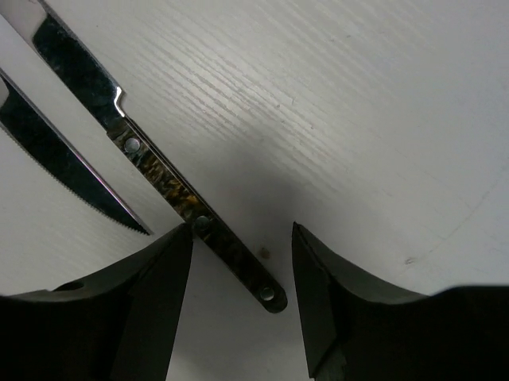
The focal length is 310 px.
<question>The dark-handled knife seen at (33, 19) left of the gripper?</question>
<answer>Yep</answer>
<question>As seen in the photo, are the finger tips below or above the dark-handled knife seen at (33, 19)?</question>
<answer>In the photo, the finger tips are below the dark-handled knife seen at (33, 19).</answer>
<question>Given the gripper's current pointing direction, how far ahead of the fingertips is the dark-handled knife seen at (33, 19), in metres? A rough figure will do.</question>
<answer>Looks like 0.06 m.</answer>
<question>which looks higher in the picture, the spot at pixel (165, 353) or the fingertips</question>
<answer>In the picture, the fingertips appear higher than the spot at pixel (165, 353).</answer>
